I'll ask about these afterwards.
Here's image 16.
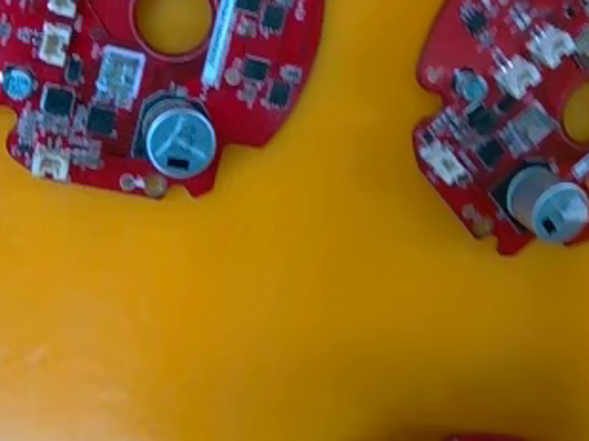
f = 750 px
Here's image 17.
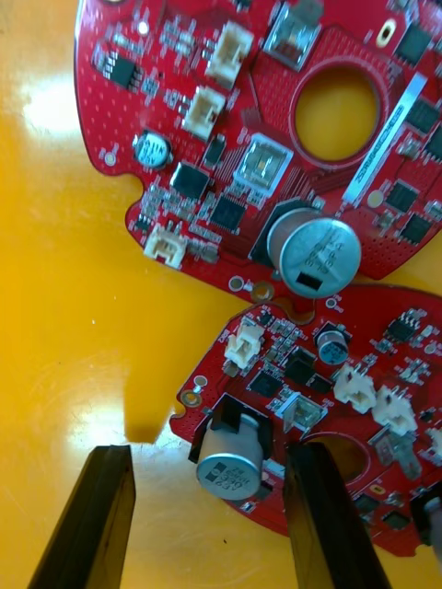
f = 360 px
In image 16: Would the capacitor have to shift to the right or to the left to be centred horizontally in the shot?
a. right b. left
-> b
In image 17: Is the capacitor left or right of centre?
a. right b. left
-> a
